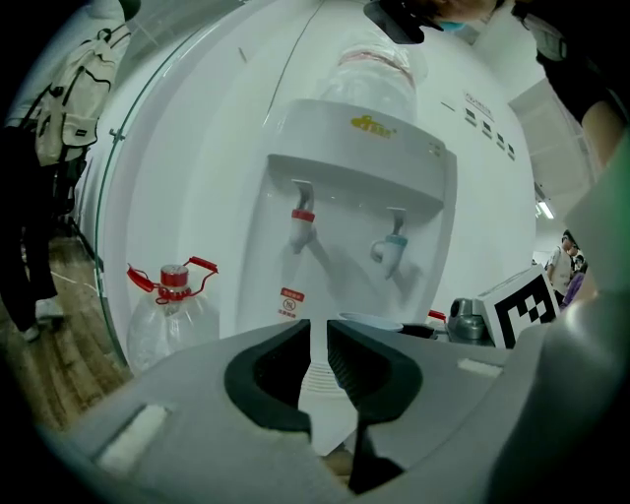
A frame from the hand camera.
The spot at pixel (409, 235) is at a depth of 19.2 cm.
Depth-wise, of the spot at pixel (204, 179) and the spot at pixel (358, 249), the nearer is the spot at pixel (358, 249).
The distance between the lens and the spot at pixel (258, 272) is 20.6 cm.
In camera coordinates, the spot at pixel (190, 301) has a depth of 26.0 cm.
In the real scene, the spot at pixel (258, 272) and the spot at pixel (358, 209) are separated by 16.7 cm, point to point.
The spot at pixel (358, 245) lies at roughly 20.1 cm from the camera.
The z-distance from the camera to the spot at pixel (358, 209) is 19.4 cm.
